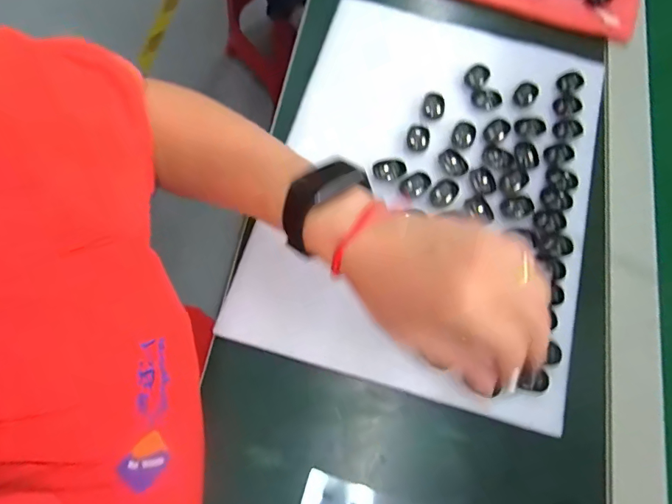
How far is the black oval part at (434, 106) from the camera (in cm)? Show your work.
Opposite edges: (433, 92), (433, 120)
Actual size ≈ 2.4 cm
Size in the image = 120 − 92 = 28 px
Focal length ≈ 450 px
Depth = focal length × actual size ÷ size in the image = 450 × 2.4 ÷ 28 = 38.6 cm
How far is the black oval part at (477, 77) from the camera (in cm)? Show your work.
Opposite edges: (484, 65), (469, 87)
Actual size ≈ 2.4 cm
Size in the image = √((484 − 469)² + (87 − 65)²) = 27 px
Depth = focal length × actual size ÷ size in the image = 450 × 2.4 ÷ 27 = 40.0 cm
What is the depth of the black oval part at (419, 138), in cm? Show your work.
Opposite edges: (417, 125), (417, 152)
Actual size ≈ 2.3 cm
Size in the image = 152 − 125 = 27 px
Depth = focal length × actual size ÷ size in the image = 450 × 2.3 ÷ 27 = 38.3 cm
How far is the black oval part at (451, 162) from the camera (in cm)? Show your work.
Opposite edges: (443, 151), (462, 175)
Actual size ≈ 2.6 cm
Size in the image = √((462 − 443)² + (175 − 151)²) = 31 px
Depth = focal length × actual size ÷ size in the image = 450 × 2.6 ÷ 31 = 37.7 cm
